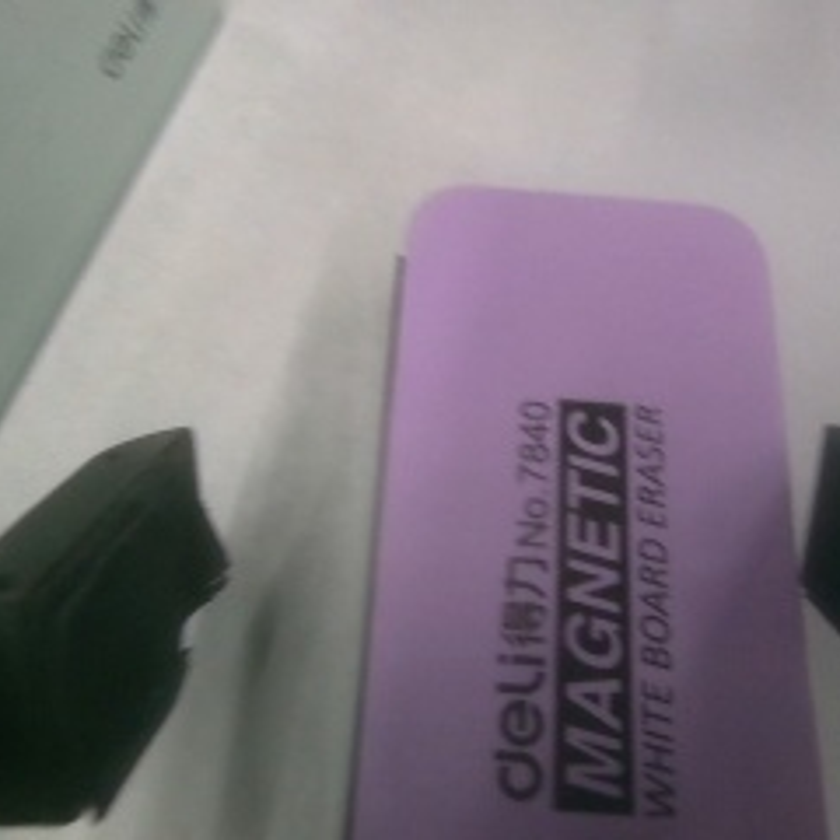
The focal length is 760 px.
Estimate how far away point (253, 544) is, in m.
0.116
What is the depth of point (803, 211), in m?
0.143
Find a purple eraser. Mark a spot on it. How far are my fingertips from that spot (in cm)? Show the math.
Where the fingertips would meet: pixel (495, 470), depth ≈ 11.4 cm
Purple eraser: pixel (586, 705), depth ≈ 8.3 cm
Ahead = object depth − fingertip depth = 8.3 − 11.4 = -3.1 cm
Right of the fingertips ≈ 0.8 cm
Down from the fingertips ≈ 2.4 cm
Total distance = √(ahead² + right² + down²) = √((-3.1)² + 0.8² + 2.4²) = 4.0 cm
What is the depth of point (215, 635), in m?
0.111
